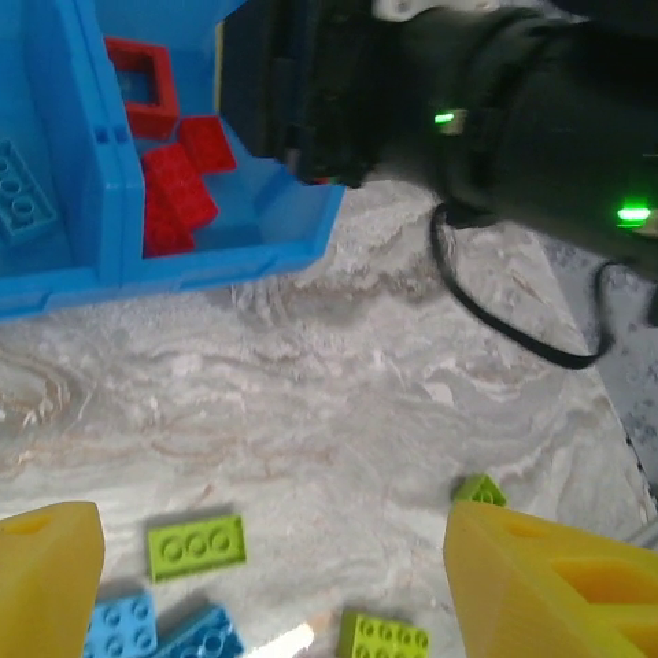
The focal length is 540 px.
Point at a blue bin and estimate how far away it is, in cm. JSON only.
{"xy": [17, 71], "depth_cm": 39.1}
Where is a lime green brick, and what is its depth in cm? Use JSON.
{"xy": [480, 490], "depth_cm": 44.7}
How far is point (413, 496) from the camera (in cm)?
43.6
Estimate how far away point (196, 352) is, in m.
0.393
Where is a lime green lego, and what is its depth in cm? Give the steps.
Pixel: (187, 549)
Edge pixels: (149, 557), (243, 538)
Span in the image = sqrt((243 - 149)**2 + (557 - 538)**2) = 96 px
Real span ~ 6.3 cm
Distance = focal length * real span / span in the image = 540 * 6.3 / 96 = 35.4 cm
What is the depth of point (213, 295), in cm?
41.2
